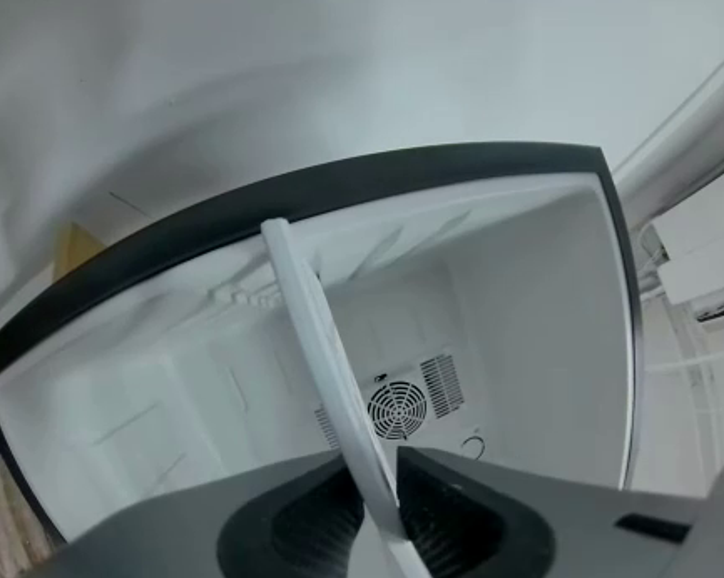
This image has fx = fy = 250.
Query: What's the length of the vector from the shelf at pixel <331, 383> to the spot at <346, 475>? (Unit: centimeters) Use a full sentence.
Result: The distance from the shelf at pixel <331, 383> to the spot at <346, 475> is 3.8 centimeters.
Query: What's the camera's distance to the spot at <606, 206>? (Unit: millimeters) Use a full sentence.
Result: From where the picture was taken, the spot at <606, 206> is about 130 millimeters away.
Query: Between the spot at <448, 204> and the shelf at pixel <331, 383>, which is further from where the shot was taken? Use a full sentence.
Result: Between the shelf at pixel <331, 383> and the spot at <448, 204>, the more distant from the lens is the spot at <448, 204>.
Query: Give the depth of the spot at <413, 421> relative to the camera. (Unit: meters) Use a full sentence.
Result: The spot at <413, 421> lies at roughly 0.304 meters from the camera.
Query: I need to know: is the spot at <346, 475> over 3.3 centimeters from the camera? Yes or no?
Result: yes
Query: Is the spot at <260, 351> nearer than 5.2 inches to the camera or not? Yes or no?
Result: no
